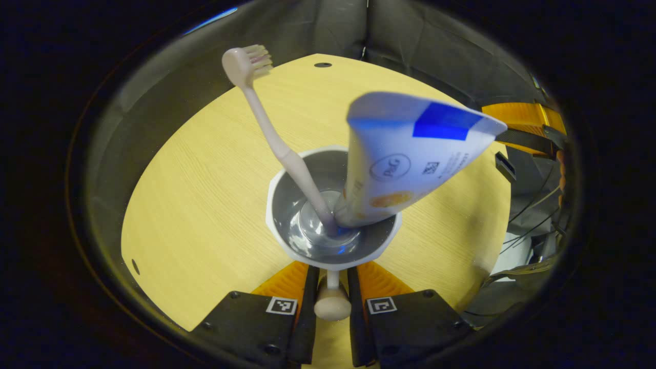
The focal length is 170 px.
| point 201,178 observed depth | 23.8 cm |
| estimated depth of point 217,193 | 22.8 cm |
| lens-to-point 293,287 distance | 8.2 cm |
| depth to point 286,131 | 26.8 cm |
